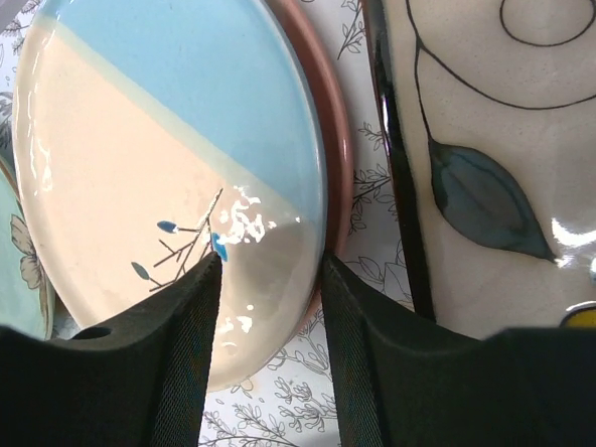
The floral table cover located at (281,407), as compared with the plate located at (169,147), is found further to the right in the image.
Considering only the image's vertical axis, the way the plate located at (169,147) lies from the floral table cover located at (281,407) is up.
